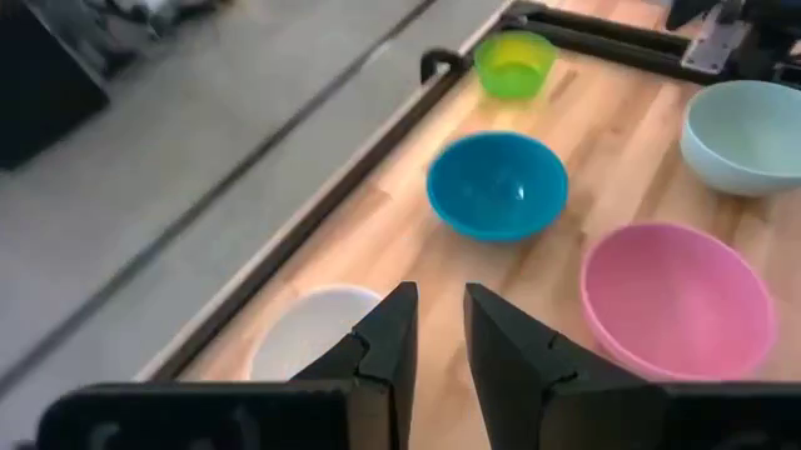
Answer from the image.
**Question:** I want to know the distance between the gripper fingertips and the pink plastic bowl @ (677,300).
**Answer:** About 38.8 centimeters from the pink plastic bowl @ (677,300).

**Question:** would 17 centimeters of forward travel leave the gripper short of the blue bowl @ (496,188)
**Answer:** yes

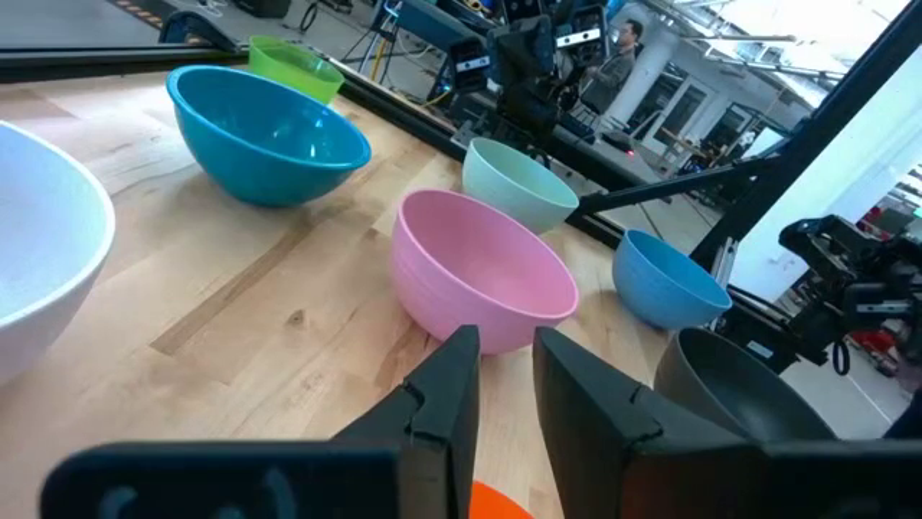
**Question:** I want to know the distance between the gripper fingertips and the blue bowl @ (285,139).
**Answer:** About 36.5 centimeters from the blue bowl @ (285,139).

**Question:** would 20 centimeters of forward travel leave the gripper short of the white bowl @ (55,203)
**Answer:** no

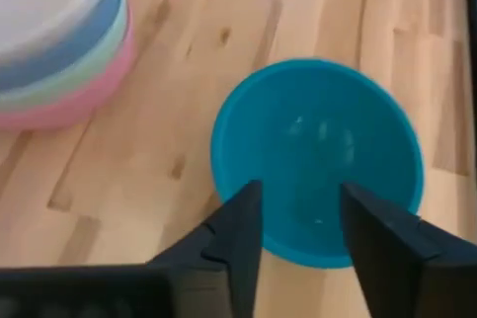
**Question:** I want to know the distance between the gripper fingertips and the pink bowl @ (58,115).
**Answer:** About 19.2 centimeters from the pink bowl @ (58,115).

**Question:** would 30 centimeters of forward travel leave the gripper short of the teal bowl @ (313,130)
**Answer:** no

